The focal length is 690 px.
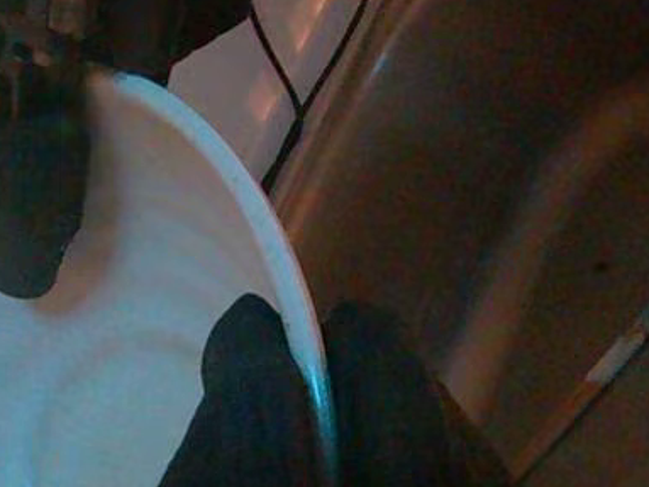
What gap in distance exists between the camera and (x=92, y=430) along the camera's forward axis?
0.147 metres

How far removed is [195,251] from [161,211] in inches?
0.42

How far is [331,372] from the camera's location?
81mm

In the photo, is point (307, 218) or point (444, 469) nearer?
point (444, 469)

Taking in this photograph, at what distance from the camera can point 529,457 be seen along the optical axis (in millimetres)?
405

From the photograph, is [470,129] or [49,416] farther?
[470,129]

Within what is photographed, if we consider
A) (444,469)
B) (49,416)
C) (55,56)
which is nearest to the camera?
(444,469)

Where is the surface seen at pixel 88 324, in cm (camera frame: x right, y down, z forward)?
(-5.2, 1.8, 15.0)

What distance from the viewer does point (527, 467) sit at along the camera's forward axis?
40.2 centimetres

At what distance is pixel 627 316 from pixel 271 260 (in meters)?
0.373

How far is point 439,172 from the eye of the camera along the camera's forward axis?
0.493 metres

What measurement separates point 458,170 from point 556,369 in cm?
15.0

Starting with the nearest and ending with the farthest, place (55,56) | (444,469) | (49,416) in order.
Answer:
(444,469), (55,56), (49,416)

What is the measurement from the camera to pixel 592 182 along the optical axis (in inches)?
19.10

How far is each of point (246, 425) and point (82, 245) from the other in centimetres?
9.2

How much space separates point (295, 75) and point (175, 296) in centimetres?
48.6

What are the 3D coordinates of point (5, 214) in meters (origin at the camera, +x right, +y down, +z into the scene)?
(-0.066, -0.006, 0.139)

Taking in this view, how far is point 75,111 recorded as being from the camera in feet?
0.419

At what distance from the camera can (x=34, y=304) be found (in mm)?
158

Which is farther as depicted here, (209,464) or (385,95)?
(385,95)

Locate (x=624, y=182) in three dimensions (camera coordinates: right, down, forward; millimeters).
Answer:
(191, -38, 467)

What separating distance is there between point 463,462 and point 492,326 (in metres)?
0.424

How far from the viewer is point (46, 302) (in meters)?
0.156
